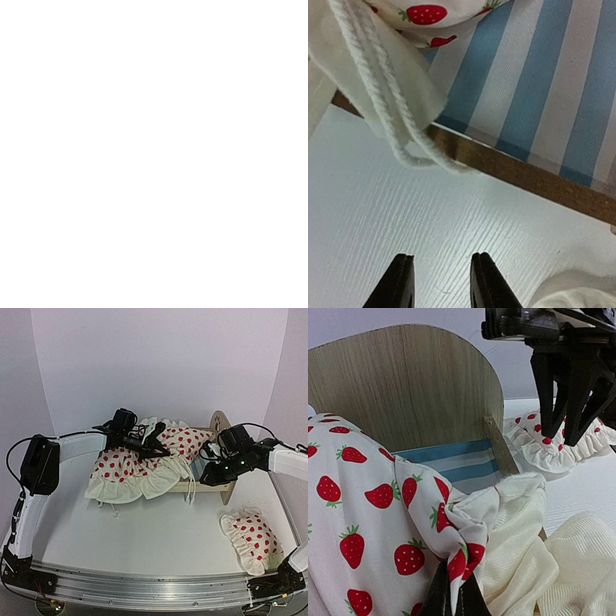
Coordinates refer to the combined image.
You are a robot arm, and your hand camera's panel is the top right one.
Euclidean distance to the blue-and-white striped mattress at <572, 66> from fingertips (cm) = 13.2
